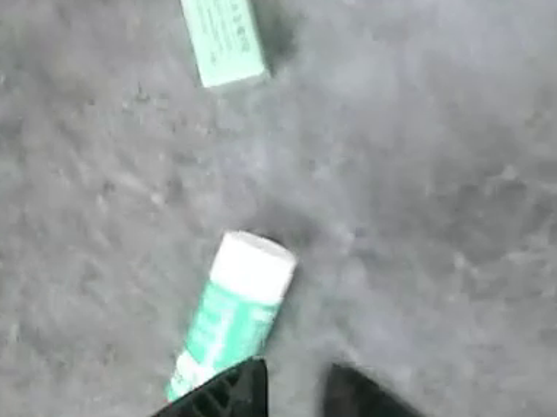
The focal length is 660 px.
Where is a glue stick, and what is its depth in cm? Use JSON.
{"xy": [234, 308], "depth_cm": 17.1}
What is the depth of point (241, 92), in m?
0.177
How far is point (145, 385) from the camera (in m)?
0.191
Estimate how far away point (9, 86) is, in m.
0.181
